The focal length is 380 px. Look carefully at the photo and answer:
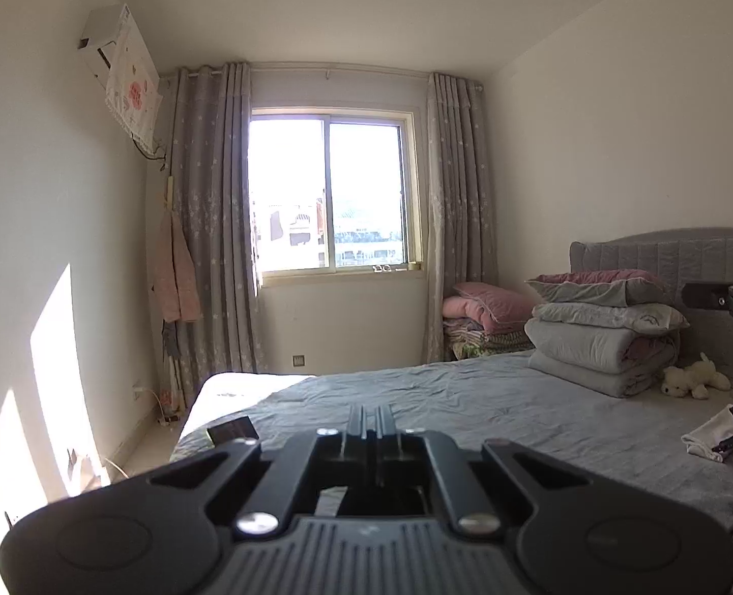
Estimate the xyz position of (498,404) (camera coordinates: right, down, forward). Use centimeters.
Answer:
(46.4, 37.1, 123.9)

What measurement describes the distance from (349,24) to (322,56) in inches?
18.86

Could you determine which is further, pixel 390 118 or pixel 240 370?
pixel 390 118

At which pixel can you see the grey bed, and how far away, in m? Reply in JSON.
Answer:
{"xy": [475, 403], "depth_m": 1.280}

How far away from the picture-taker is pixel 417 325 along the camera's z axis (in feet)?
9.638

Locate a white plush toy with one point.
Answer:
(694, 377)

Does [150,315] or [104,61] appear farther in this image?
[150,315]

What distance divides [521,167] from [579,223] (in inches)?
30.09

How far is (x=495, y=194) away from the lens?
3003 mm

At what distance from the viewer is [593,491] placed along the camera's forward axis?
2.34 inches

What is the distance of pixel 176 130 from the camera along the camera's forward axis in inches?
90.87

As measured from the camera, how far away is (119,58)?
1.231 meters

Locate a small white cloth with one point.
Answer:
[707, 436]

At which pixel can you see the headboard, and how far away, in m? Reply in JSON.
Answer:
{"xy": [679, 254], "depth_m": 1.340}

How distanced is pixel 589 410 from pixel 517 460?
1.271 m

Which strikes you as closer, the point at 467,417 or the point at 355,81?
the point at 467,417

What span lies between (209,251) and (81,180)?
112.7cm

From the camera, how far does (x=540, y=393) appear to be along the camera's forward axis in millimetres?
1307

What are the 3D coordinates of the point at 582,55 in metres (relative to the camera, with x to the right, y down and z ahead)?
(1.370, -1.587, 1.775)

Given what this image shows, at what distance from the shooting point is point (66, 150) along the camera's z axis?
118.0 centimetres

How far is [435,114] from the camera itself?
9.194 ft
